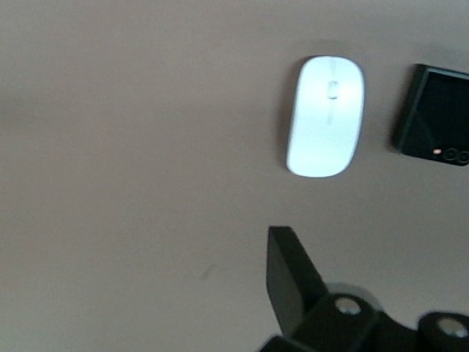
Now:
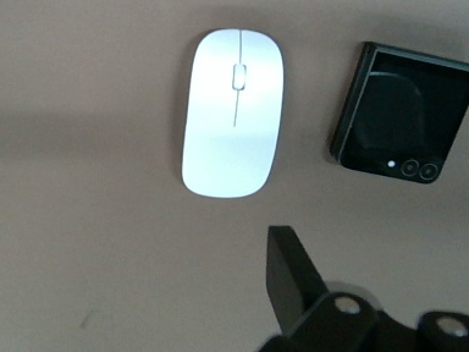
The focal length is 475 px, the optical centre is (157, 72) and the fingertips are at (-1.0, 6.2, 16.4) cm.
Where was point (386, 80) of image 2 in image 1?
[434, 91]
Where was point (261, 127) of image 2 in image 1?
[347, 125]
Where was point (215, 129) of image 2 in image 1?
[314, 126]
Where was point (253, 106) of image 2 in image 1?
[341, 110]
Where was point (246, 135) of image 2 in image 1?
[335, 131]
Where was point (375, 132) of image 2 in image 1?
[426, 128]
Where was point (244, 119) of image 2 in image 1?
[335, 119]
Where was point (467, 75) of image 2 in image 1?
out of view
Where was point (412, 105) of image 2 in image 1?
[452, 109]
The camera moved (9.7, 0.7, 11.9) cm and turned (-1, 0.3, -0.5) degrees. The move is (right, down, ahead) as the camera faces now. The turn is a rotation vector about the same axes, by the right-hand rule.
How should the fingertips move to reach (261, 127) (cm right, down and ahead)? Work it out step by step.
In image 1: (347, 125)
Lens distortion: small
Corrected for the turn = (347, 125) rotated by (1, -0.3, 0.5) degrees = (343, 118)
Parallax in x = 343 − 261 = 82 px
Pixels from centre = 343 − 157 = 186 px
Depth = (focal length × move right − pixels from centre × move ahead) / parallax = (475 × 9.7 − 186 × 11.9) / 82 = (4607.5 − 2213.4) / 82 = 2394.1 / 82 = 29.2 cm
Right of the camera = (x − centre x) × depth / focal length = (261 − 157) × 29.2 / 475 = 6.4 cm
Down from the camera = (y − centre y) × depth / focal length = (127 − 72) × 29.2 / 475 = 3.4 cm
Offset = (right, down, depth) − fingertips = (6.4, 3.4, 29.2) − (-1.0, 6.2, 16.4) = (7.4, -2.8, 12.8) cm
Between the fingers? no
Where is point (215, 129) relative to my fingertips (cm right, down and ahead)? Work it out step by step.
In image 1: (314, 126)
Lens distortion: small
Corrected for the turn = (314, 126) rotated by (1, -0.3, 0.5) degrees = (311, 119)
Parallax in x = 311 − 215 = 96 px
Pixels from centre = 311 − 157 = 154 px
Depth = (focal length × move right − pixels from centre × move ahead) / parallax = (475 × 9.7 − 154 × 11.9) / 96 = (4607.5 − 1832.6) / 96 = 2774.9 / 96 = 28.9 cm
Right of the camera = (x − centre x) × depth / focal length = (215 − 157) × 28.9 / 475 = 3.5 cm
Down from the camera = (y − centre y) × depth / focal length = (129 − 72) × 28.9 / 475 = 3.5 cm
Offset = (right, down, depth) − fingertips = (3.5, 3.5, 28.9) − (-1.0, 6.2, 16.4) = (4.5, -2.7, 12.5) cm
Between the fingers? no
